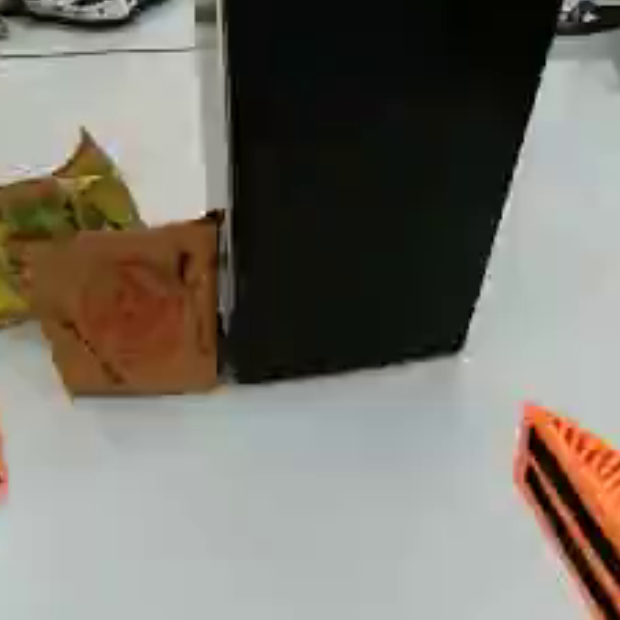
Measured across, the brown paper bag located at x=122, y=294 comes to 304 mm.
